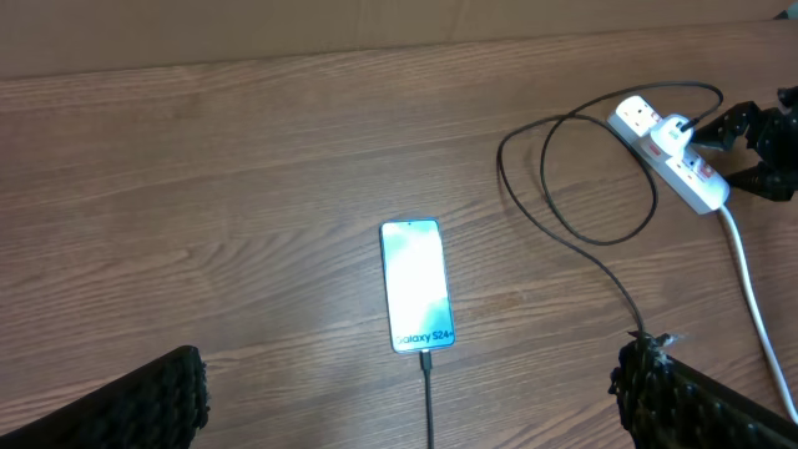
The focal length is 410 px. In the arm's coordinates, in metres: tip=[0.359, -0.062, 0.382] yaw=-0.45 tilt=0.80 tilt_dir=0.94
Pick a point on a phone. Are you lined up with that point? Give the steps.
Phone: at (414, 266)
Spot straight below the gripper: (334, 362)
Error right in the image ~ 0.091 m
Error up in the image ~ 0.114 m
Image right, in the arm's axes = (cos(yaw), sin(yaw)) = (cos(-0.45), sin(-0.45)) = (0.900, -0.435)
Image up, in the arm's axes = (-sin(yaw), cos(yaw)) = (0.435, 0.900)
Move = error right * image right + error up * image up = 0.091 * (0.900, -0.435) + 0.114 * (0.435, 0.900) = (0.131, 0.063) m
New position = tip + move = (0.359, -0.062) + (0.131, 0.063) = (0.490, 0.001) m
Distance to move = sqrt(0.131**2 + 0.063**2) = 0.145 m
Lined up (within 0.02 m)? 0.145 >= 0.02, so no
